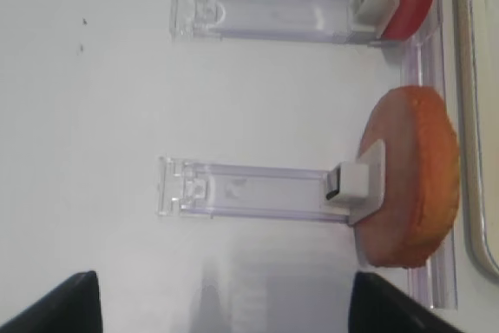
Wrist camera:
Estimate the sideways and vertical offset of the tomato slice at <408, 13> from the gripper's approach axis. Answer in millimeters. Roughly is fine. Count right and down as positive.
116, -74
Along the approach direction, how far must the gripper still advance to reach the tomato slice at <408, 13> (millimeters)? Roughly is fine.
184
